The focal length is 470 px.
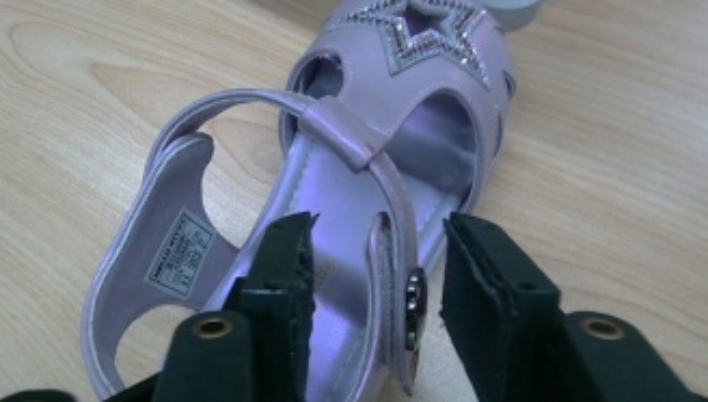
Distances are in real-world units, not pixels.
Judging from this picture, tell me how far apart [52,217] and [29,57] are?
2.97 inches

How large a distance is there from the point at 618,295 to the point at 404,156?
82 millimetres

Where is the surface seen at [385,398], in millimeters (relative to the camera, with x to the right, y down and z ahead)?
(9, 57, 133)

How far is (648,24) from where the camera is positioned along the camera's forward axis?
210mm

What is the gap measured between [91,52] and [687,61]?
0.245 metres

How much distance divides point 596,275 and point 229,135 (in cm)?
13.5

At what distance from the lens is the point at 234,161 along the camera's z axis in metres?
0.166

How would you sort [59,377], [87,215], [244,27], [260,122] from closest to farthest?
[59,377]
[87,215]
[260,122]
[244,27]

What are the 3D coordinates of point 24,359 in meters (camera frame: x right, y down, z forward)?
(-0.097, 0.047, 0.133)

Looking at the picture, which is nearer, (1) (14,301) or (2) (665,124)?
(1) (14,301)

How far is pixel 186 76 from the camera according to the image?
0.601 feet

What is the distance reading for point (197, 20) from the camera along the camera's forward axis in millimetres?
197

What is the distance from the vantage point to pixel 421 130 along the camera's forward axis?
146 mm

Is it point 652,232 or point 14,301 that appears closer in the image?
point 14,301

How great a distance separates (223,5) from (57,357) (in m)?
0.151

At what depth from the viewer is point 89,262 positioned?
0.483 ft

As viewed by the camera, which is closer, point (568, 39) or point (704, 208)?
point (704, 208)

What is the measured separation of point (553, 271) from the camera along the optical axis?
0.154 m

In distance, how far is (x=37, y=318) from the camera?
0.139 metres

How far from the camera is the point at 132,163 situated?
164mm

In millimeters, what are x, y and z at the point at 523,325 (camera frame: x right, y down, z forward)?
(25, 18, 69)

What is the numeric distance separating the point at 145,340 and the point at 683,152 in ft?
0.648

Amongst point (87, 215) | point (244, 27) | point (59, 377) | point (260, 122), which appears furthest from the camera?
point (244, 27)
